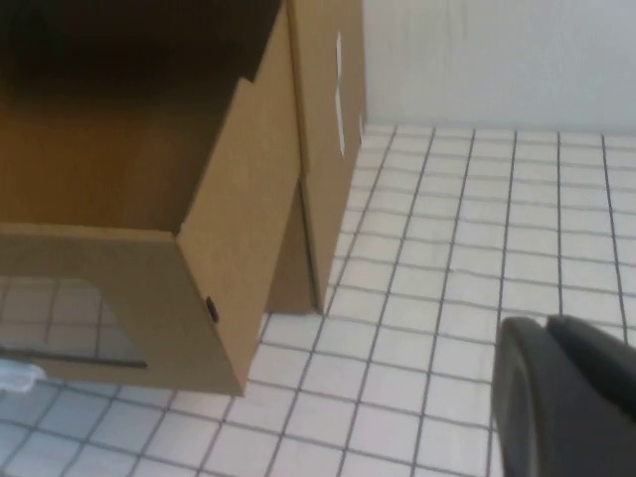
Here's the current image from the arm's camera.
Query: how much farther is point (416, 88) compared to point (416, 306)
Reply in plain English.
Result: 20.9 centimeters.
Query: How far from the camera would you say point (268, 263) is? Reply in plain English.
Result: Somewhere near 36.2 centimeters.
Query: distance from camera to point (383, 154)? Reply in plain English.
Result: 72.6 centimeters.
Query: Does the camera see point (457, 259) at a greater distance than point (235, 276)? True or false?
Result: True
